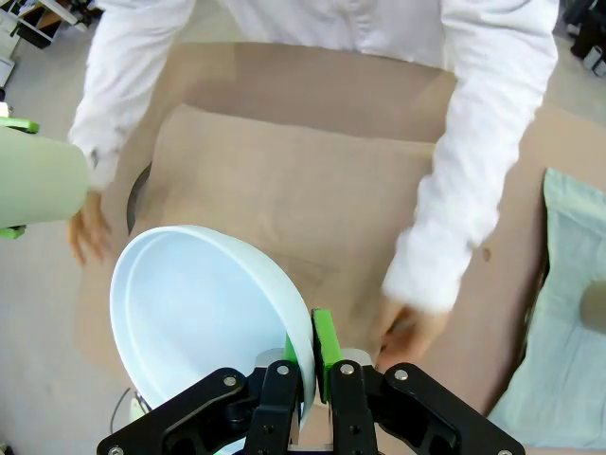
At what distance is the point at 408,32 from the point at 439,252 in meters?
0.290

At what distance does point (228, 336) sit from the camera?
165 millimetres

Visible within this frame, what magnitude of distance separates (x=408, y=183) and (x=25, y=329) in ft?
8.248

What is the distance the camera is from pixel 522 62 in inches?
9.80

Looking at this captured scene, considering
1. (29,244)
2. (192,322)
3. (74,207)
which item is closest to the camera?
(192,322)

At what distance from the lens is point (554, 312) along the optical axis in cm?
34.7

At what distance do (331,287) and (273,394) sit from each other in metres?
0.328

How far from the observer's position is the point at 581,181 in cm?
36.2

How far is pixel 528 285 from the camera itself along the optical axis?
0.370m

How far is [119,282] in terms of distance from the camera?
0.156 metres

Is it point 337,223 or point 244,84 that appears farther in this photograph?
point 244,84

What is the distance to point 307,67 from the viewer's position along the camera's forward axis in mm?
471

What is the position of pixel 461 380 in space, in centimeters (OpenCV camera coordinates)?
(19.9, 18.4, 37.6)

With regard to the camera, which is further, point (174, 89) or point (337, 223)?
point (174, 89)

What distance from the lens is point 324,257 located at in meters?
0.425

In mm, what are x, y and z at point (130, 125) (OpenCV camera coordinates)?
(-229, -143, 400)

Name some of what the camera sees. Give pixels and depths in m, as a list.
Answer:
- blue bowl (204, 318): 0.166 m

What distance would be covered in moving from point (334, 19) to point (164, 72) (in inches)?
12.63
